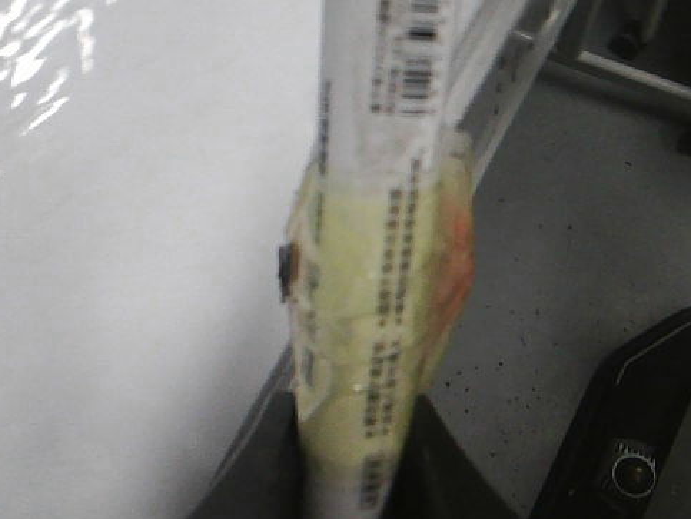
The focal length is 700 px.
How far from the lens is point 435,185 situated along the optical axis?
0.087 m

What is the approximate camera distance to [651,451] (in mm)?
829

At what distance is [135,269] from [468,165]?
14.5cm

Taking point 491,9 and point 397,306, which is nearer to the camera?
point 397,306

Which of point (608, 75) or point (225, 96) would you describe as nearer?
point (225, 96)

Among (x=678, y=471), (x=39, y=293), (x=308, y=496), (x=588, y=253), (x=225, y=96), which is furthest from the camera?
(x=588, y=253)

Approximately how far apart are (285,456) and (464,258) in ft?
0.128

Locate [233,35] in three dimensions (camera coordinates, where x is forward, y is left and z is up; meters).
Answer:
(0.224, 0.035, 0.071)

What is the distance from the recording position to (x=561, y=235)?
3.616 ft

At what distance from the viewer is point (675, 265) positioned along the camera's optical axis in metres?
1.071

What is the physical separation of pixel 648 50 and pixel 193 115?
1114mm

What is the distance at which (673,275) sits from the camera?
42.01 inches

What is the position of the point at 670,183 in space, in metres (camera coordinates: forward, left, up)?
(1.107, -0.508, 0.119)

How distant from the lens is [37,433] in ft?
0.680

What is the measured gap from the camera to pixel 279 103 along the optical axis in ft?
0.777

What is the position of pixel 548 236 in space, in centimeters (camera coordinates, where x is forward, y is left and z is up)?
(110.4, -31.8, 3.6)

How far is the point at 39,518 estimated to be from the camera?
0.211 metres

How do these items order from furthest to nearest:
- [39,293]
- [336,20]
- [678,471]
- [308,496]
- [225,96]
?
1. [678,471]
2. [225,96]
3. [39,293]
4. [308,496]
5. [336,20]

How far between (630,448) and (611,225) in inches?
15.39

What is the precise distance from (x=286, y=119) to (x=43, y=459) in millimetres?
130

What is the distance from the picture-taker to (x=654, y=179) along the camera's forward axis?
1.111 m

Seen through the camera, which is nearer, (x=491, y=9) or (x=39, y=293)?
(x=39, y=293)

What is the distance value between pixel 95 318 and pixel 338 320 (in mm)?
142
